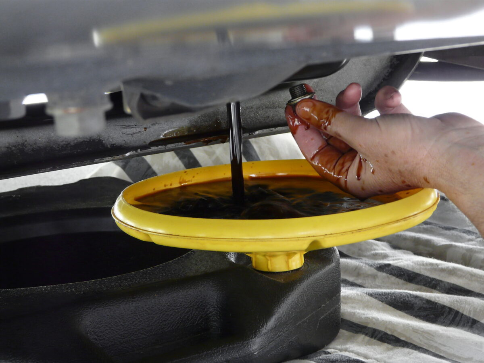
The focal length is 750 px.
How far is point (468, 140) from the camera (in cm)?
54.3
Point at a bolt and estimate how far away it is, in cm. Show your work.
Location: (78, 113)
Edge pixels: (46, 113), (111, 107)
Size in pixels = √((111 - 46)² + (113 - 107)²) = 65 px
Actual size ≈ 3.1 cm
Depth = focal length × actual size / size in pixels = 750 × 3.1 / 65 = 35.8 cm
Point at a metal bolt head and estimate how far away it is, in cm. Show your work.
Location: (299, 94)
Edge pixels: (287, 101), (313, 92)
Size in pixels = √((313 - 287)² + (101 - 92)²) = 28 px
Actual size ≈ 2.3 cm
Depth = focal length × actual size / size in pixels = 750 × 2.3 / 28 = 61.6 cm
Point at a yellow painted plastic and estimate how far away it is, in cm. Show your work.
Location: (266, 230)
Edge pixels: (114, 218), (424, 220)
Size in pixels = √((424 - 114)² + (220 - 218)²) = 310 px
Actual size ≈ 21.3 cm
Depth = focal length × actual size / size in pixels = 750 × 21.3 / 310 = 51.5 cm
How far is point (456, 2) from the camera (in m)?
0.395
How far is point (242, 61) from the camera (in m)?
0.374
